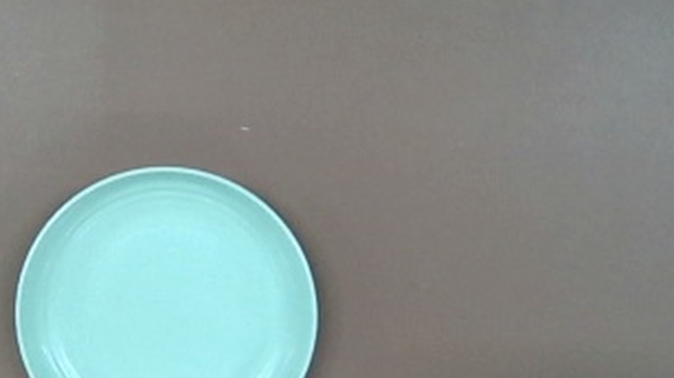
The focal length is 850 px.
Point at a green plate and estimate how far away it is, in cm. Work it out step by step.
Position in the image: (165, 315)
Edge pixels: (16, 316), (319, 316)
Size in the image = 319 - 16 = 303 px
Physical size ≈ 20.0 cm
Distance = focal length * physical size / size in the image = 850 * 20.0 / 303 = 56.1 cm
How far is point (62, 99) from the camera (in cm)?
56.7
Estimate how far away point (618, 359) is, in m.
0.584
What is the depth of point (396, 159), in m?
0.569
